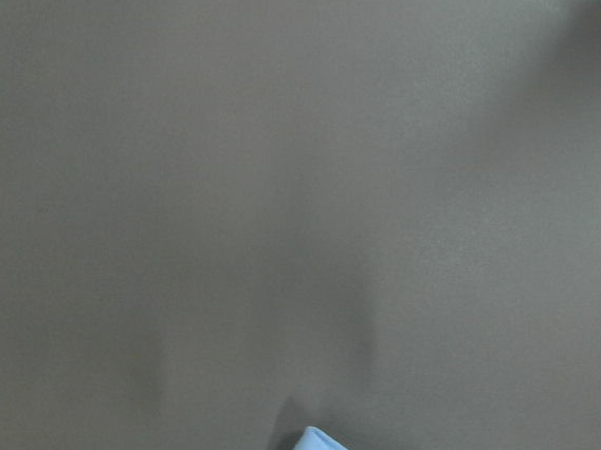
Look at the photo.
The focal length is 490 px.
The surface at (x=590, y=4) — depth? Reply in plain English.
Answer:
Around 29.2 cm.
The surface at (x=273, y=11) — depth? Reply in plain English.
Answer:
Around 25.0 cm.
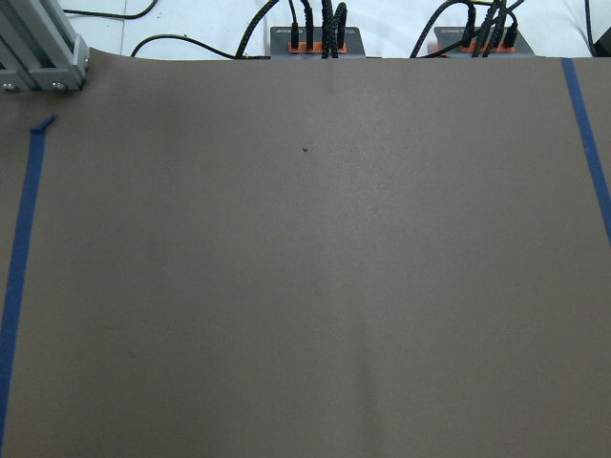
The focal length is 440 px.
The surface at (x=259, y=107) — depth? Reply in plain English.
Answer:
Around 33.0 cm.
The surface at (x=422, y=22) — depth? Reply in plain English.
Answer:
Around 49.8 cm.
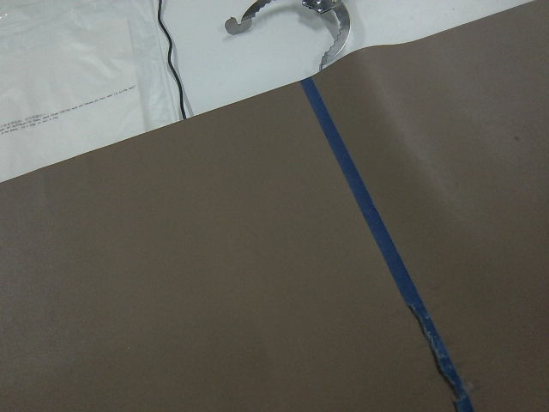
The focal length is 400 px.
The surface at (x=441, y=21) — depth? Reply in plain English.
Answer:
Around 49.5 cm.
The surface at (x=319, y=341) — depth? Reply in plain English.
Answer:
Around 25.1 cm.
